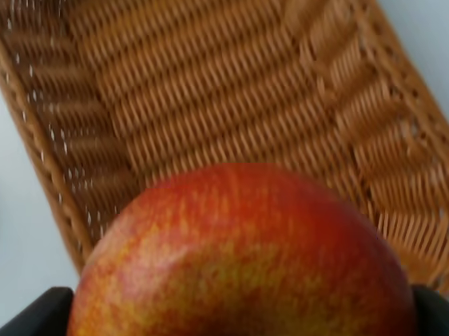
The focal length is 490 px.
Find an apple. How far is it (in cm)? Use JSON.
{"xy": [242, 272], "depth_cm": 8.4}
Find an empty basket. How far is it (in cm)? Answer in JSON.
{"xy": [207, 88], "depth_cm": 31.0}
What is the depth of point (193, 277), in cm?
8.4
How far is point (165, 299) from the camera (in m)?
0.08
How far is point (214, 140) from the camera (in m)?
0.31
